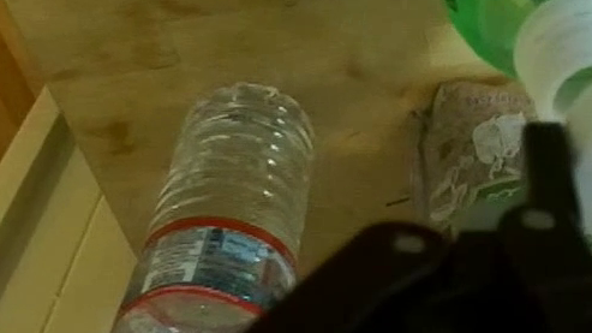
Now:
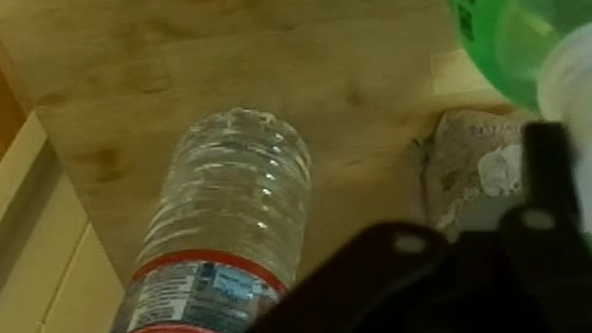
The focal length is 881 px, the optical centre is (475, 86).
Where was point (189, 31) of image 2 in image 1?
[194, 9]
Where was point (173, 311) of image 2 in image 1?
[184, 274]
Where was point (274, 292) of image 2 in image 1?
[280, 257]
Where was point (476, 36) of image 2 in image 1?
[459, 8]
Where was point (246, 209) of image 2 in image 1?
[252, 179]
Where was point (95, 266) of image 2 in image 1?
[108, 240]
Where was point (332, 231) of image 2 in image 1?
[335, 200]
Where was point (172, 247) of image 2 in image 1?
[181, 214]
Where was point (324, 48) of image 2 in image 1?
[324, 24]
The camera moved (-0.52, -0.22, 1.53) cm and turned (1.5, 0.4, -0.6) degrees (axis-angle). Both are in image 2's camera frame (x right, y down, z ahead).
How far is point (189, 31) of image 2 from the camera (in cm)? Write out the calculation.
Same point in image 1: (194, 9)
Lens distortion: small
With the camera's turn undone = (194, 9) rotated by (-1.5, -0.4, 0.6) degrees = (188, 29)
Parallax in y = 29 - 31 = -2 px, too small to triangulate
Estimated depth ≈ 37.9 cm
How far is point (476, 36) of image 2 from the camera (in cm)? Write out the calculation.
Same point in image 1: (459, 8)
Lens distortion: small
With the camera's turn undone = (459, 8) rotated by (-1.5, -0.4, 0.6) degrees = (454, 31)
Parallax in x = 454 - 476 = -22 px
Pixels from centre = 454 - 475 = -21 px
Depth = (focal length × move right - pixels from centre × move ahead) / parallax = (881 × (-0.52) - (-21) × 1.53) / (-22) = (-458.12 - (-32.13)) / (-22) = -425.99 / (-22) = 19.4 cm
